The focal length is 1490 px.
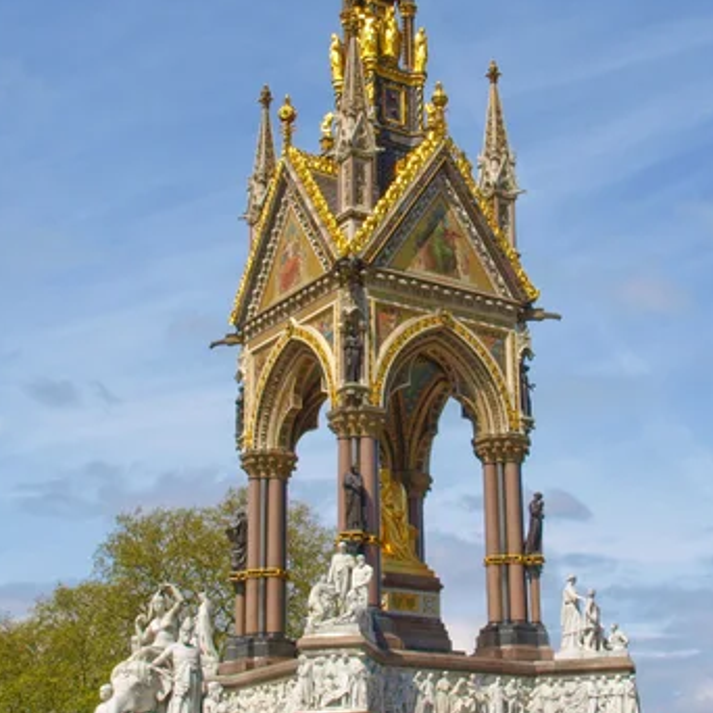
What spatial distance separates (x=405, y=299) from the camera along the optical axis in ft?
110

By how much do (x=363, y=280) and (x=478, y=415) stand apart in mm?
4272

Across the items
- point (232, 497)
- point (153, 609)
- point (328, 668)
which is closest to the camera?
point (153, 609)

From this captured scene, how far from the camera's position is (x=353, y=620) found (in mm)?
28545

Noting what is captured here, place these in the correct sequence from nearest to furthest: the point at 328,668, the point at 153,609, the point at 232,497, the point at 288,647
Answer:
the point at 153,609, the point at 328,668, the point at 288,647, the point at 232,497

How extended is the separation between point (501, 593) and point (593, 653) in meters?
2.42

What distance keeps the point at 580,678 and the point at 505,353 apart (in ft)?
25.3

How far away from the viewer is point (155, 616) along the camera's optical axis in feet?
65.1

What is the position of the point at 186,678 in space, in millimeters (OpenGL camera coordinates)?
(-1991, -3774, -17596)

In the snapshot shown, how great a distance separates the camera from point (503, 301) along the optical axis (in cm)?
3484

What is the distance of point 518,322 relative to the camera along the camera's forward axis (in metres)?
35.1

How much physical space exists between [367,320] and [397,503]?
15.1ft

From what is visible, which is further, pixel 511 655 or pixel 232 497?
pixel 232 497

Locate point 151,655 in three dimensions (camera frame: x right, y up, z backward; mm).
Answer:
(-2449, -3568, -17911)

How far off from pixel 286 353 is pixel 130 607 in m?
15.9

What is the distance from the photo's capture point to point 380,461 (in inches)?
1338

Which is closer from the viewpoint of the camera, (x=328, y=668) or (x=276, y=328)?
(x=328, y=668)

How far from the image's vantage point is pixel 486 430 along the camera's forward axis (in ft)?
112

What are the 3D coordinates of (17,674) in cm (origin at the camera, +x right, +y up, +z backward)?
(-1090, -1023, -4840)

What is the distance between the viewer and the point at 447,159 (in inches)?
1379

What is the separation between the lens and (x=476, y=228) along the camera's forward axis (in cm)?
3523

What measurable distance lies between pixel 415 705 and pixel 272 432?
8.46 metres

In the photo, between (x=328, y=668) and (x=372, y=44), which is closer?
(x=328, y=668)
